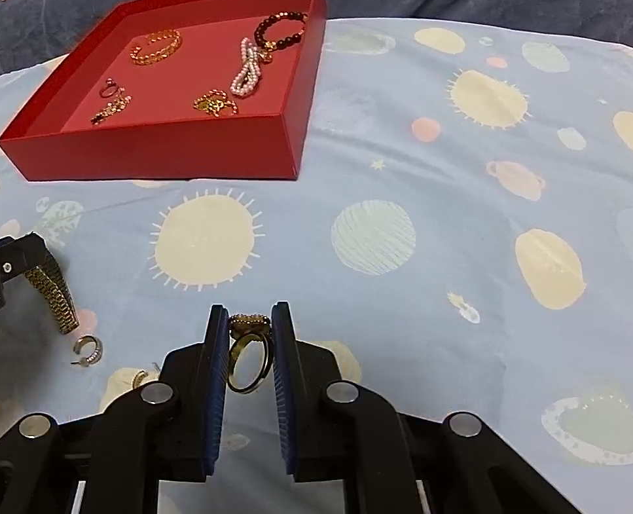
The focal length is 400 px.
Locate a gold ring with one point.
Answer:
[249, 359]

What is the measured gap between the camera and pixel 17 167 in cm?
25.9

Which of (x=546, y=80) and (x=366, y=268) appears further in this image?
(x=546, y=80)

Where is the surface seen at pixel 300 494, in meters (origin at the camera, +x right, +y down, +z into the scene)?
(-0.003, 0.101, 0.150)

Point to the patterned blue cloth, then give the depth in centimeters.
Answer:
[478, 212], 21.5 centimeters

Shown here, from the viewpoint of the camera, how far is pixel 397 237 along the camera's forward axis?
21.4 centimetres

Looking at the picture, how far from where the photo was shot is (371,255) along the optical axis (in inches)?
8.28

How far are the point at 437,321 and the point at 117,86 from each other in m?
0.35

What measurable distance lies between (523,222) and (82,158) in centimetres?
28.7

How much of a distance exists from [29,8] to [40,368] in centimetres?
104.8

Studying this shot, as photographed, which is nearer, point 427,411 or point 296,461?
point 296,461

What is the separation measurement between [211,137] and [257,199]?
4.5 cm

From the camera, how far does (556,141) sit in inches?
9.38

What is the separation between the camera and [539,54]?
0.29 m

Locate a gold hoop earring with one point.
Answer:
(88,349)

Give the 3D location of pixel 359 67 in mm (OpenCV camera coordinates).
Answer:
(38, -150, 297)

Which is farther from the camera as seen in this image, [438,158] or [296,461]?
[438,158]

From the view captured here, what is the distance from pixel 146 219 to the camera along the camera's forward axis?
236 millimetres

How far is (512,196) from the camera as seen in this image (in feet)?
0.72

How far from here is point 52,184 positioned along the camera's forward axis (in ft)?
0.87
